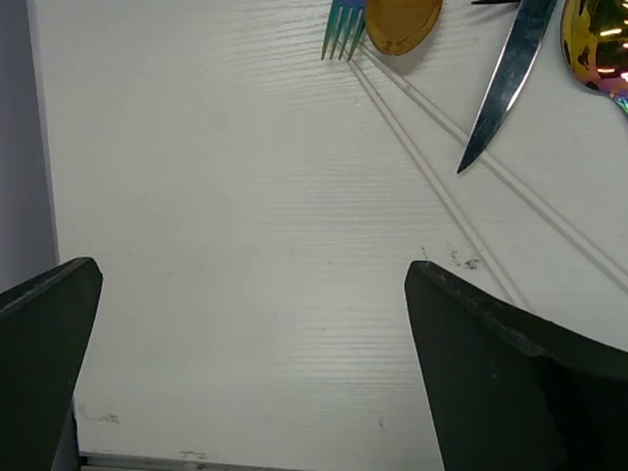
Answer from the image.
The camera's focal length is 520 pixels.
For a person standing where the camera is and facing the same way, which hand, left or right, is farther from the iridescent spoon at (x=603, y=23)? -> Left
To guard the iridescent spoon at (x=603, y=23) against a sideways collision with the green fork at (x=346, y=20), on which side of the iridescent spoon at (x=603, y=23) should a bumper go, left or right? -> Left
